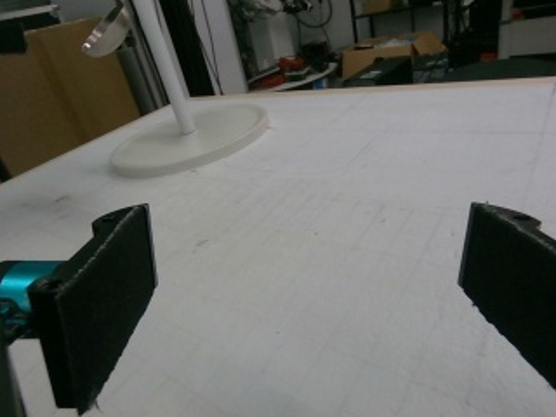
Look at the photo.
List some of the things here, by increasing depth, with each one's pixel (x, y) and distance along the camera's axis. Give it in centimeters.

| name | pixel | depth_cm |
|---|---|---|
| white mug tree stand | [190, 141] | 46.2 |
| open cardboard box | [360, 56] | 259.4 |

